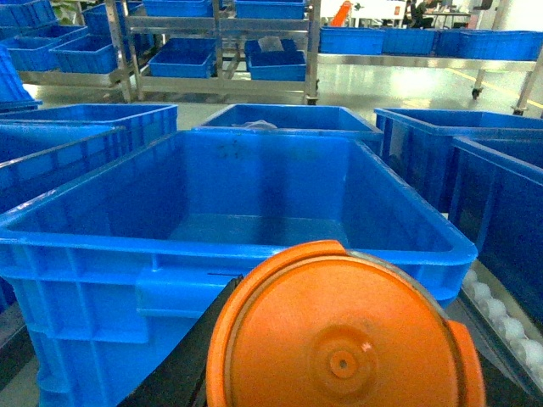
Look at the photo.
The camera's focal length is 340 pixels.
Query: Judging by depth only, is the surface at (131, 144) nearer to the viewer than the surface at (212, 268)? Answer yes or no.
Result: No
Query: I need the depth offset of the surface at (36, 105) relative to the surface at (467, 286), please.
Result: About 0.573 metres
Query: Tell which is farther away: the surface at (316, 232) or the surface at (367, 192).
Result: The surface at (316, 232)
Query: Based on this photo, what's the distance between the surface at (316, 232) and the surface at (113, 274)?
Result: About 0.420 metres
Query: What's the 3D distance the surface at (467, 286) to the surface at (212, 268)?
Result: About 0.397 metres
